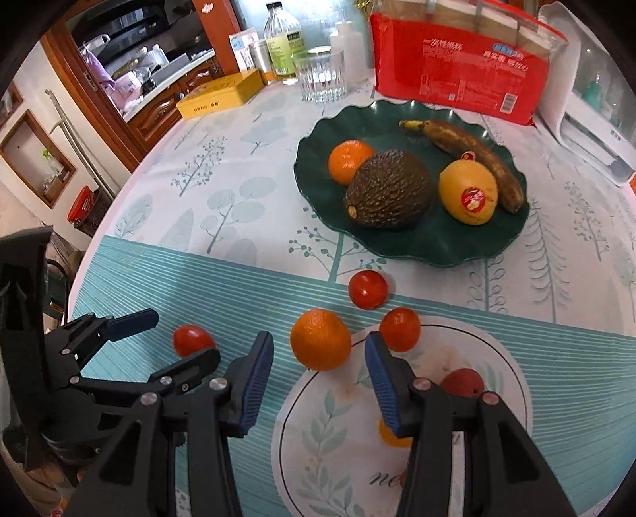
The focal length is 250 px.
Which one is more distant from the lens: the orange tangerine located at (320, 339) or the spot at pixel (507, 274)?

spot at pixel (507, 274)

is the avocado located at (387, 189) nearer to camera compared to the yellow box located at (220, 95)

Yes

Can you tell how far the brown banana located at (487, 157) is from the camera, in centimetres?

17.3

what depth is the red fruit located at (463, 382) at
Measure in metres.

0.119

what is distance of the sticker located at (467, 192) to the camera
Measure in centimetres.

15.2

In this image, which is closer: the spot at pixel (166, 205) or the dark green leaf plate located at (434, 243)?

dark green leaf plate located at (434, 243)

